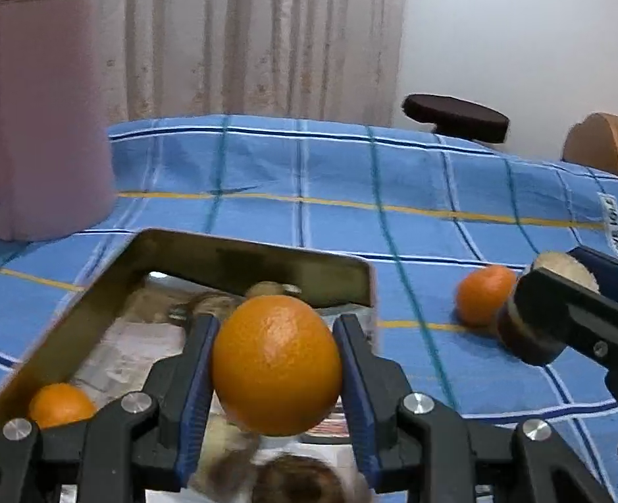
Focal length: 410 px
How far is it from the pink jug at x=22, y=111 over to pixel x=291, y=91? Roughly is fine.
1.4 meters
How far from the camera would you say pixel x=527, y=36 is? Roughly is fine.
2.0 meters
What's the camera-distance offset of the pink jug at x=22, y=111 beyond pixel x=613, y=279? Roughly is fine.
0.1 meters
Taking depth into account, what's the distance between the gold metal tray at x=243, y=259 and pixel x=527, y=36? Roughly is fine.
2.6 meters
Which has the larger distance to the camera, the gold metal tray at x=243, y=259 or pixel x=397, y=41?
Pixel x=397, y=41
